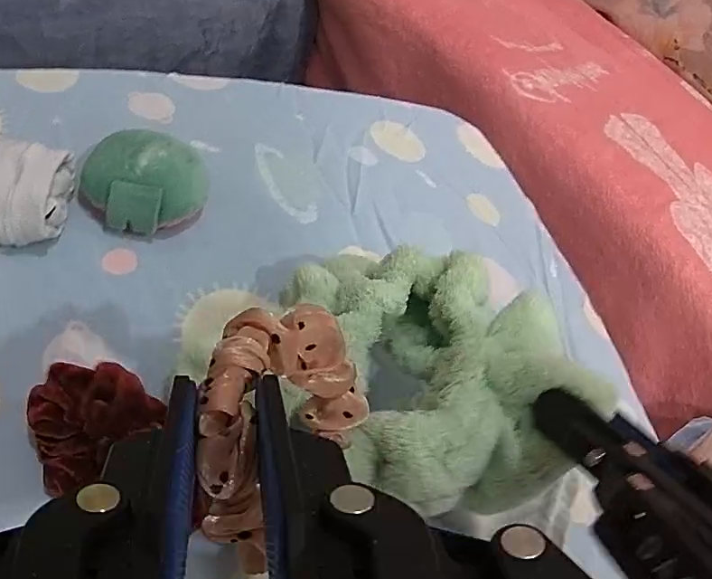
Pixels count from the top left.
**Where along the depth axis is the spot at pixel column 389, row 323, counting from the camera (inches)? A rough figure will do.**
10 in, roughly.

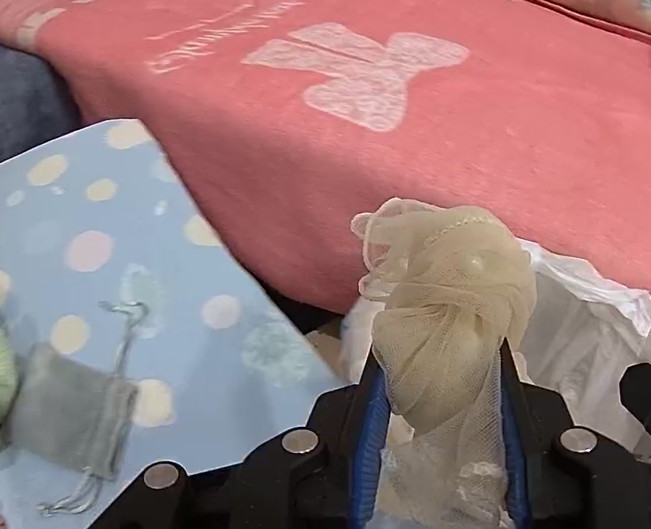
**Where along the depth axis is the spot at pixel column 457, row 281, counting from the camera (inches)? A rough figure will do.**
5 in, roughly.

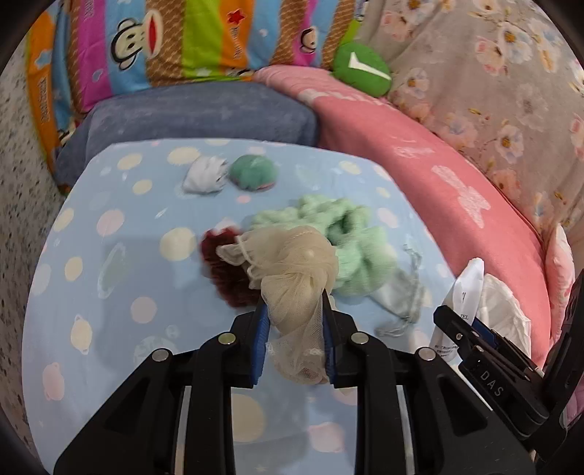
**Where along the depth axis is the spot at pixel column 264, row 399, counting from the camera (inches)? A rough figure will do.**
7 in, roughly.

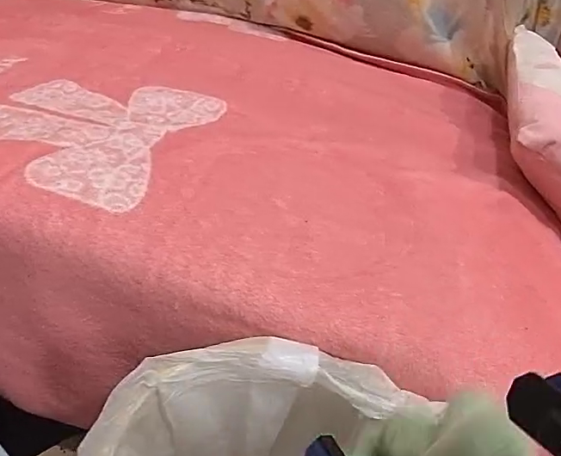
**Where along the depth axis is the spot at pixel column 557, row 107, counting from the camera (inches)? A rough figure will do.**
23 in, roughly.

